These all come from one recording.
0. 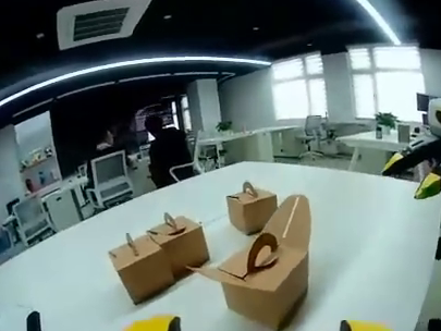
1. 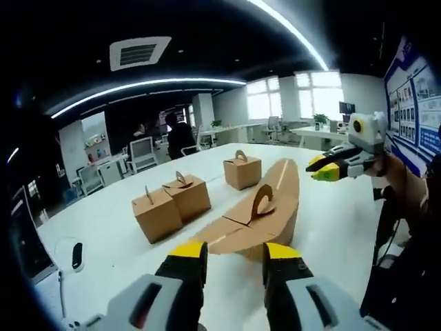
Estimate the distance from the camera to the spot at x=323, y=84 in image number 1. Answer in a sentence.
It's about 10.0 feet away.

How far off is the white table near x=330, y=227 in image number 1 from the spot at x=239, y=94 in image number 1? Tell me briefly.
Approximately 19.6 feet.

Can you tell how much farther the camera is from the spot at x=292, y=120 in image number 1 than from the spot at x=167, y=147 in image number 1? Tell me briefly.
4.3 feet behind.

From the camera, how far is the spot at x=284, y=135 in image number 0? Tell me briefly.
About 16.7 feet.

